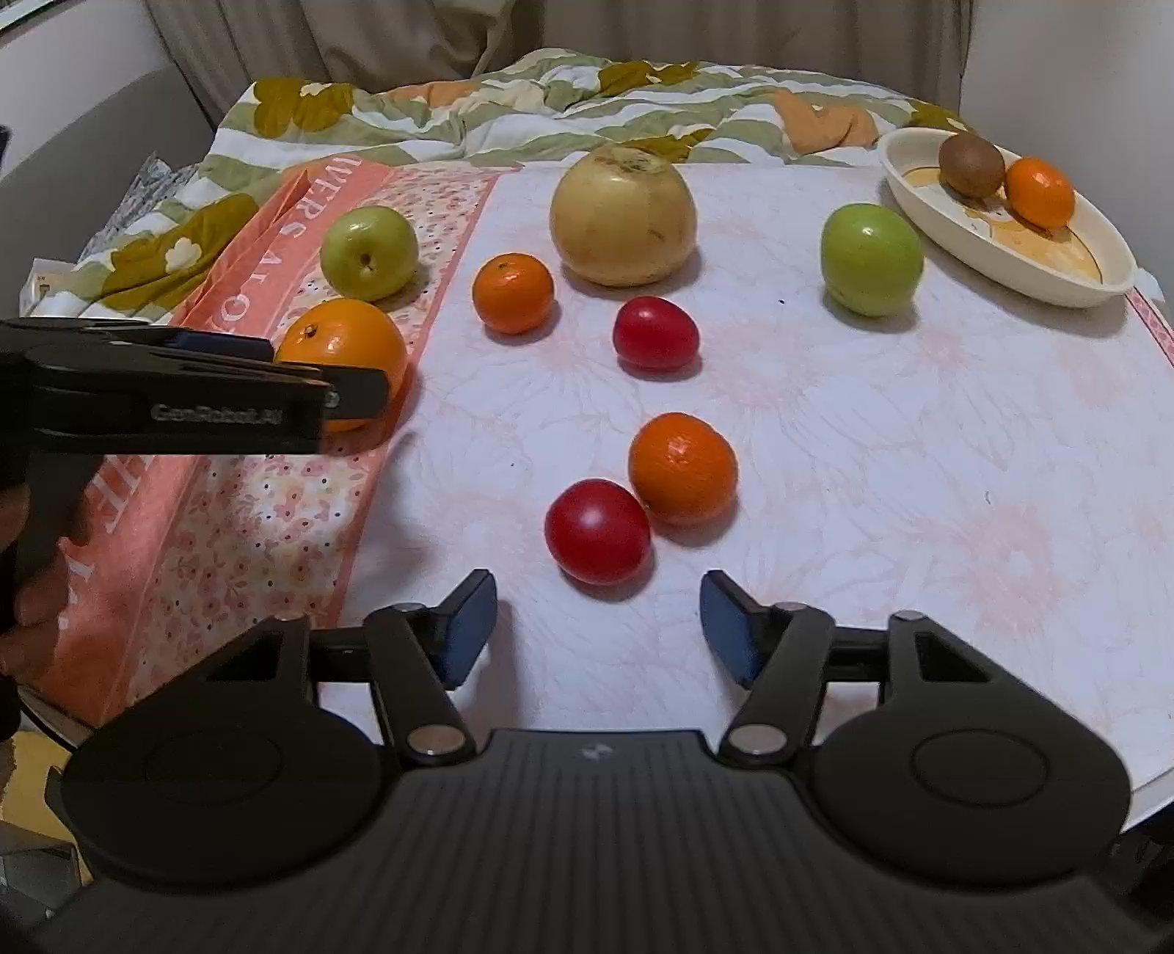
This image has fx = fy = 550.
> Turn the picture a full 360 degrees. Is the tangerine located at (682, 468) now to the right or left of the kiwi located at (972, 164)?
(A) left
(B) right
A
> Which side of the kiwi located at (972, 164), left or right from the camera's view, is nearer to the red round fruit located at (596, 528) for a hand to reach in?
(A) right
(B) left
B
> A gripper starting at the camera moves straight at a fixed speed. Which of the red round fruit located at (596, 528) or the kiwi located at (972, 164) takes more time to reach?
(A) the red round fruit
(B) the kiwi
B
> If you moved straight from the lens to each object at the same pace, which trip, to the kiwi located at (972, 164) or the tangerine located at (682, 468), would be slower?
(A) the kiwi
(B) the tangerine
A
